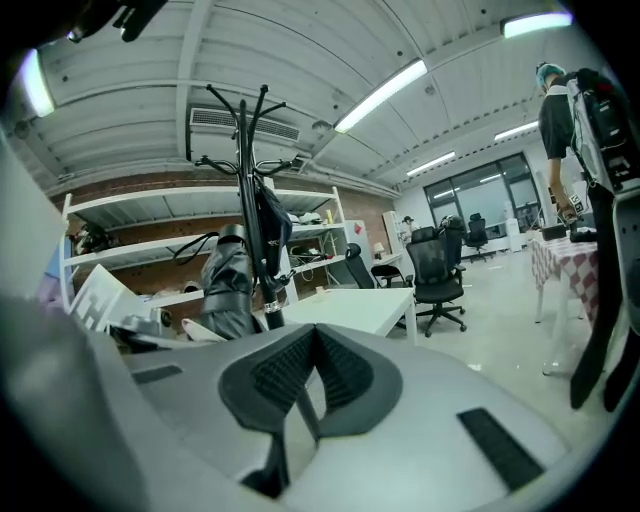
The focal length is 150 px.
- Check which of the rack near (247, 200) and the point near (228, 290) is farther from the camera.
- The rack
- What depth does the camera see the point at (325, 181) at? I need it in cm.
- Roughly 279.3 cm
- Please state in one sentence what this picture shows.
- The picture is a wide-angle view of an indoor workspace with a black coat stand, white shelving, tables and office chairs, seen above a grey device in the foreground.
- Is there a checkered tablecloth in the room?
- Yes, there is.
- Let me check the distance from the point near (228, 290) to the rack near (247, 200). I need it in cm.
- Roughly 31.9 cm
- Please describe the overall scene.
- A fisheye camera looks across a bright room with a white beamed ceiling, long ceiling lights and a glossy pale floor. White shelves holding assorted items stand along a brick wall on the left, with a dark coat stand in front of them, while black office chairs and white tables occupy the middle. A person in dark clothing is on the right beside upright equipment, and large windows are visible at the back.
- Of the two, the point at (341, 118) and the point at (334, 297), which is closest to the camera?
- The point at (334, 297)
